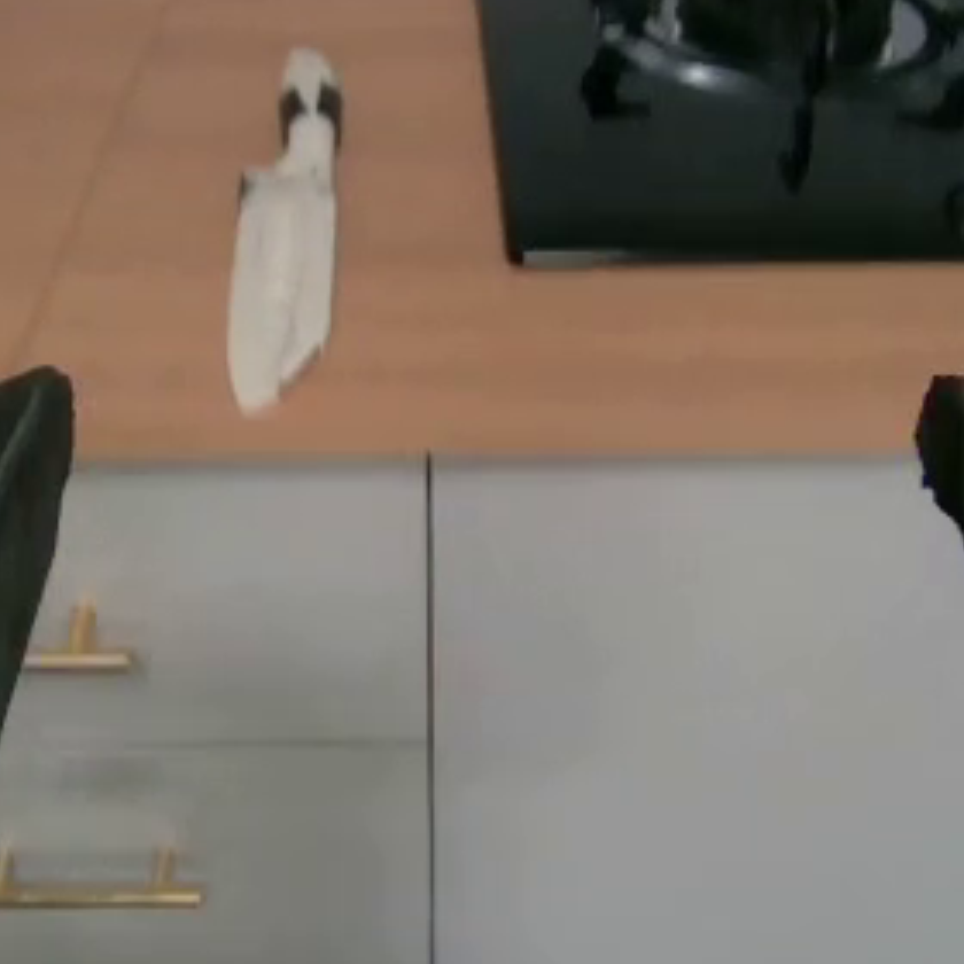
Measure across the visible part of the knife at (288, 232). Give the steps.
Physical size: about 4.2 cm
Edge pixels: (235, 229), (335, 235)
Size in pixels = sqrt((335 - 235)^2 + (235 - 229)^2) = 100 px
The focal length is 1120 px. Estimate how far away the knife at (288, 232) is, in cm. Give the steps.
Depth = focal length * physical size / size in pixels = 1120 * 4.2 / 100 = 47.0 cm
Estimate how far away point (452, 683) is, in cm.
53.9
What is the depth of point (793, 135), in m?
0.536
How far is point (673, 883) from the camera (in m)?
0.715
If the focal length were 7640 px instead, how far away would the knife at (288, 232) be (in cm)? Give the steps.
Depth = focal length * physical size / size in pixels = 7640 * 4.2 / 100 = 320.9 cm
